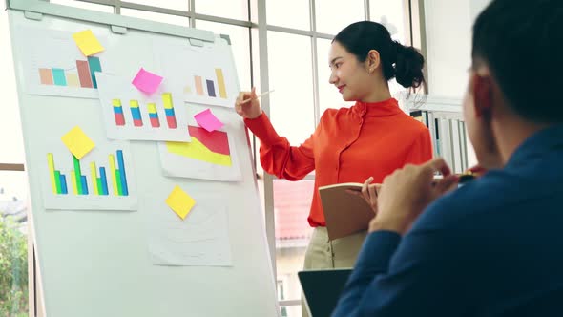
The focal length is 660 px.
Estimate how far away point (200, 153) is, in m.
2.148
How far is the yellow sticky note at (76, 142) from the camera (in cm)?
191.0
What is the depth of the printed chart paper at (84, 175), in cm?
190.5
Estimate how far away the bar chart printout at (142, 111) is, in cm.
206.8
